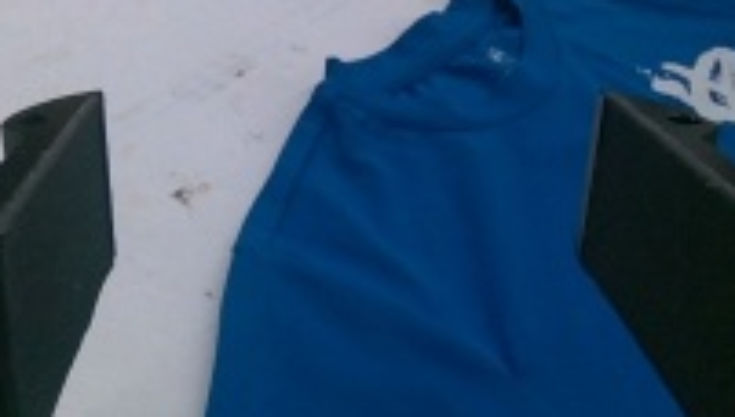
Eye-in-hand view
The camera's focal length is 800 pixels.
distance camera to the point at column 349, row 298: 0.234 meters.
depth at the point at column 23, row 38: 0.319 meters.
farther one between the point at column 638, row 45 and the point at column 254, row 309: The point at column 638, row 45.
line length the point at column 367, row 16 to the point at column 254, row 309: 0.184 meters.
